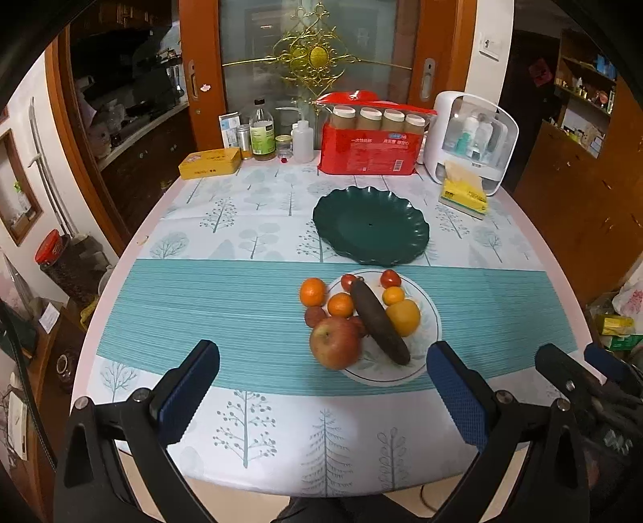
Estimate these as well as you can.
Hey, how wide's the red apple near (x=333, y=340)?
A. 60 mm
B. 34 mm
A
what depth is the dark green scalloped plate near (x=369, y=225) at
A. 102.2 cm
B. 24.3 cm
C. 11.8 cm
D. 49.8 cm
D
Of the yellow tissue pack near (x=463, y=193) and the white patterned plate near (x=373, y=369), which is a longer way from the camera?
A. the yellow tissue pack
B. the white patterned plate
A
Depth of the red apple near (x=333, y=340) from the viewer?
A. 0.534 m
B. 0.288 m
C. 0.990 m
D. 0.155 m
B
